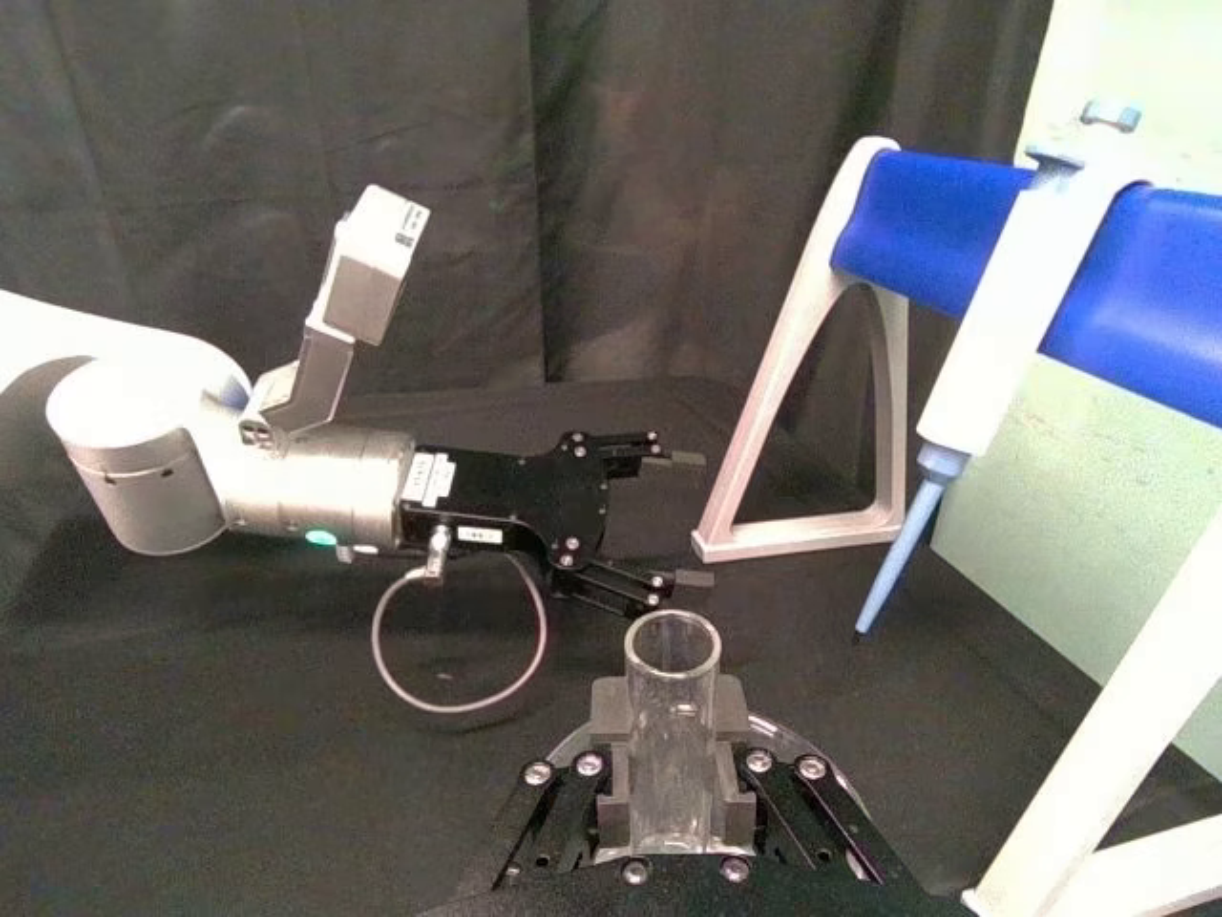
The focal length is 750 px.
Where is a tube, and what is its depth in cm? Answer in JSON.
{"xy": [673, 648], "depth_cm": 14.4}
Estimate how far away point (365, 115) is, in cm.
64.4
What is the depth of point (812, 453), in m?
0.684
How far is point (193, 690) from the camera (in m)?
0.389
